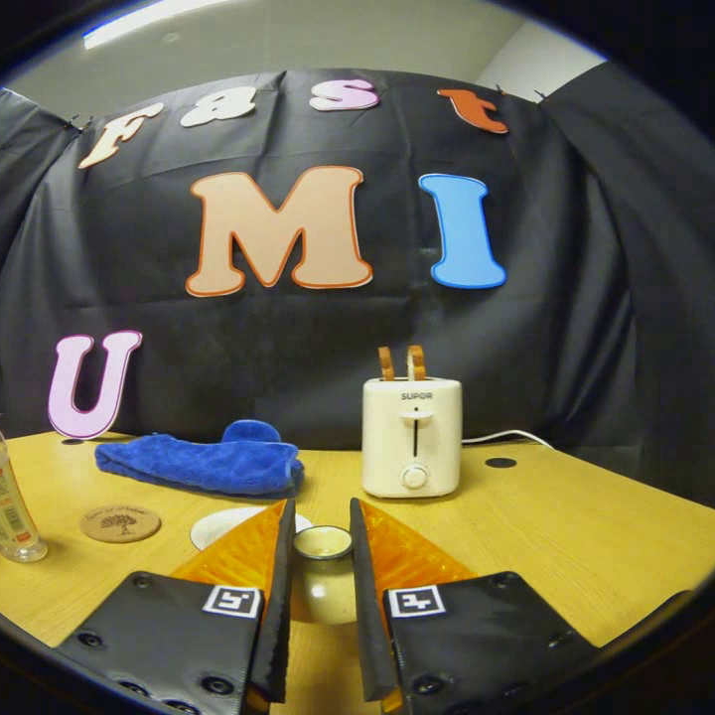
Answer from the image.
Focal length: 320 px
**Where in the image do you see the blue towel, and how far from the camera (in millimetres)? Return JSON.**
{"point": [203, 462], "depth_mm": 429}

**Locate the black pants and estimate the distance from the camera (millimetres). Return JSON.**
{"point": null, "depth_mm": null}

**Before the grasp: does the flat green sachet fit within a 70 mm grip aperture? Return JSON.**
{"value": null}

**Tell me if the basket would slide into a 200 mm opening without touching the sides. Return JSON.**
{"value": null}

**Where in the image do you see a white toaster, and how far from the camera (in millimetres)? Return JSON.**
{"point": [411, 436], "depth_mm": 365}

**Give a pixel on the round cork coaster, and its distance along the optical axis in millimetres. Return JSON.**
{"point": [120, 523], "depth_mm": 250}

